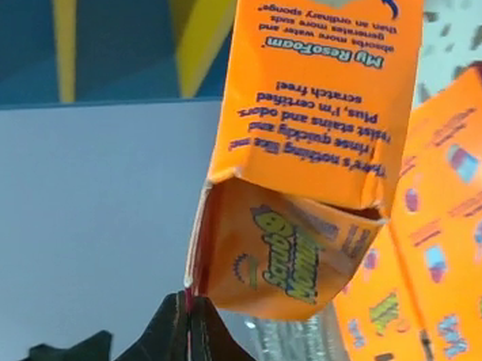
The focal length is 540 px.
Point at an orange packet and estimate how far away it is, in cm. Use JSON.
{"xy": [315, 109], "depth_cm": 10.1}
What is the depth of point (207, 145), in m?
0.942
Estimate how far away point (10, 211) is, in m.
0.861
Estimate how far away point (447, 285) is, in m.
0.295
